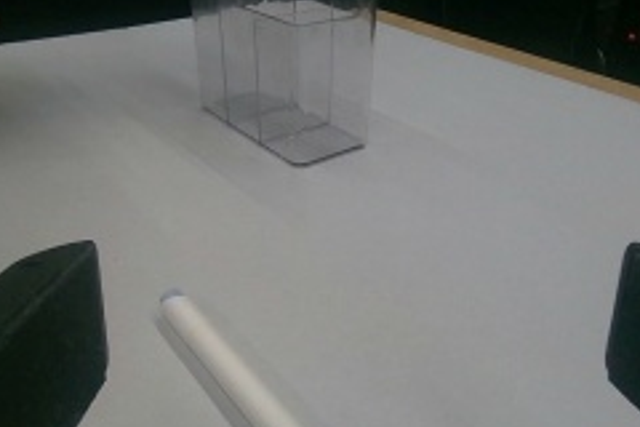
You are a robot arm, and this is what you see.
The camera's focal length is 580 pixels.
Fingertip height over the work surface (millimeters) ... 98
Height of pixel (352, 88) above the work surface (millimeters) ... 45
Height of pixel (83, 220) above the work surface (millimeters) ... 0
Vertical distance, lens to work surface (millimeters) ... 165
